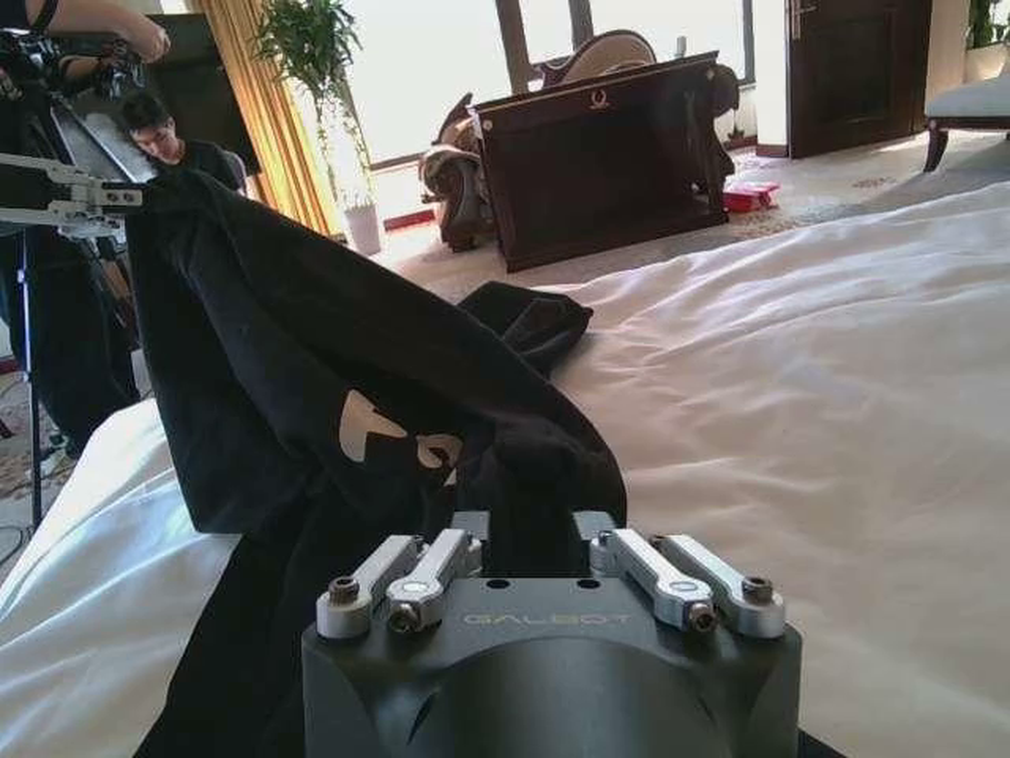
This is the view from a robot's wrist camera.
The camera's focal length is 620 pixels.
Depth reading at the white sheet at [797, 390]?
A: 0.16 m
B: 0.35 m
B: 0.35 m
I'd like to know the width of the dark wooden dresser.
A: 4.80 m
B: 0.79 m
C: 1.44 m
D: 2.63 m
B: 0.79 m
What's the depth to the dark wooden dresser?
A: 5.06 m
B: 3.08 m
B: 3.08 m
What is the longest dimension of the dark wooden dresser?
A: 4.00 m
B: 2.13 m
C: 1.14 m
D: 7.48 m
C: 1.14 m
